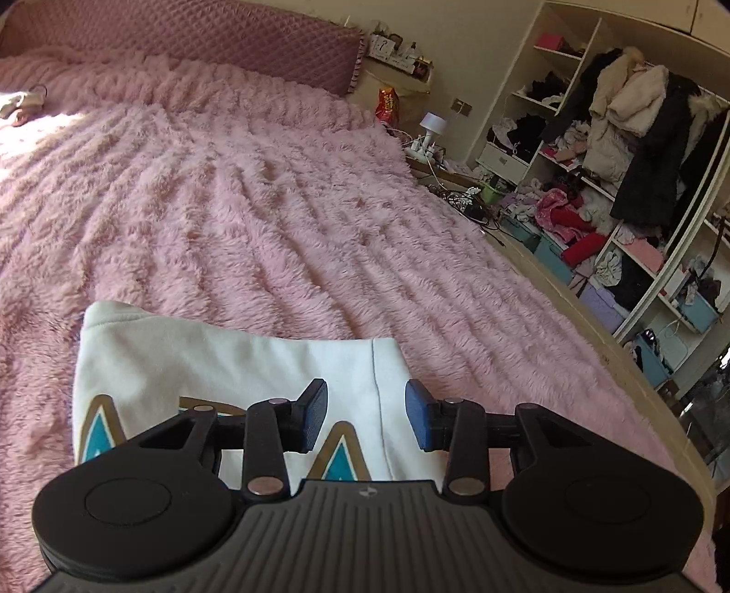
The estimated distance from the spot at pixel [565, 119] to the sweatshirt @ [227, 361] is ninety-seven inches.
The estimated distance from the spot at pixel [624, 302] to the spot at pixel [583, 260] is thirteen inches.
The estimated distance from the spot at pixel [349, 230] to the spot at pixel [531, 41] is one hundred four inches.
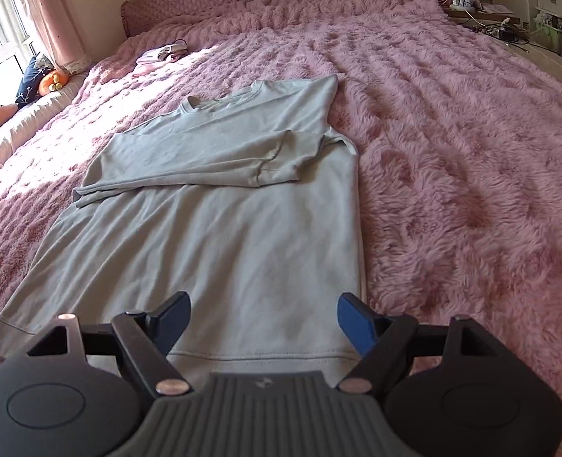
The estimated distance from the fluffy pink blanket @ [455, 143] to the spot at pixel [450, 309] is nine inches.
The estimated distance from the spot at pixel [327, 136] to the spot at pixel [287, 11] is fifty-eight inches.
The estimated distance from the spot at pixel [295, 128] to the spot at pixel [403, 43] is twenty-two inches.
